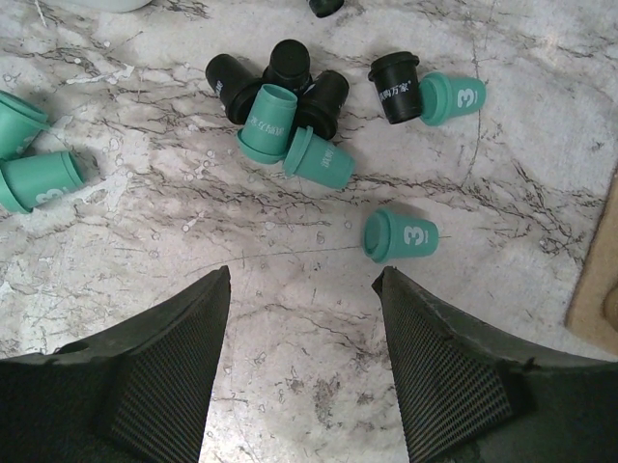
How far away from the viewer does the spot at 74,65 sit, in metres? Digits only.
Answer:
0.268
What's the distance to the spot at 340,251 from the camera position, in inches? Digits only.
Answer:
10.5
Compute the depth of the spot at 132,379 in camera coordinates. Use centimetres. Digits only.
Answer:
6.8
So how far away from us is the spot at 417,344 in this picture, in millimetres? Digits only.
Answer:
101
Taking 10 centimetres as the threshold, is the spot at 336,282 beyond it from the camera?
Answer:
Yep.
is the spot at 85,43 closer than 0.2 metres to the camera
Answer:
Nope.
